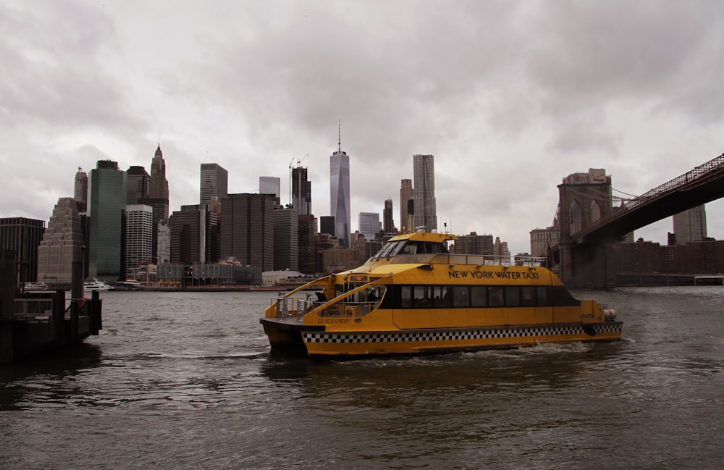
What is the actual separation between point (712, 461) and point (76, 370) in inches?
620

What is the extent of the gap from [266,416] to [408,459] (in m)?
3.61

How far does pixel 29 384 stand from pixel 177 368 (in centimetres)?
383

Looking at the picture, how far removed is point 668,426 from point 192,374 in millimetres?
11631

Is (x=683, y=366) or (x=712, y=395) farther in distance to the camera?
(x=683, y=366)

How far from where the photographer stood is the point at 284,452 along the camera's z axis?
8820 millimetres

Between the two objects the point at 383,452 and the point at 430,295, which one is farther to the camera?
the point at 430,295

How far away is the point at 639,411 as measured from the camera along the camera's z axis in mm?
11344

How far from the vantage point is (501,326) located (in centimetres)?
1848

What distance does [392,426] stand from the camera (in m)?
10.2

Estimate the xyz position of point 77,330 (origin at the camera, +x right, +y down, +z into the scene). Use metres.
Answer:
(-10.61, 3.57, 20.30)

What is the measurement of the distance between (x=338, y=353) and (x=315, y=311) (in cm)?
144

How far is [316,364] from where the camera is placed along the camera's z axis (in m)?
16.0

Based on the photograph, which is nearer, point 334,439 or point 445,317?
point 334,439

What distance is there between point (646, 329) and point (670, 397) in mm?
18048

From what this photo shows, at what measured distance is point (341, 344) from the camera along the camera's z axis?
16016mm

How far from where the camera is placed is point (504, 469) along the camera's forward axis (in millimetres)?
8109

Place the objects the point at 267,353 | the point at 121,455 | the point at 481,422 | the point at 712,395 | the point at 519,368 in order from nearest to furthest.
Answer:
the point at 121,455, the point at 481,422, the point at 712,395, the point at 519,368, the point at 267,353

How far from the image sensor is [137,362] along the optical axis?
57.4 feet

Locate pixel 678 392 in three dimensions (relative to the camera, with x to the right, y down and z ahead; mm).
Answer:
(7664, 3810, 13188)

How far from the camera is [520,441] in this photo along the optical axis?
9328 millimetres

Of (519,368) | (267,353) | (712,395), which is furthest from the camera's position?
(267,353)

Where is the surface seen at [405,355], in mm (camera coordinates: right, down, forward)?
(1353, 3735, 16797)
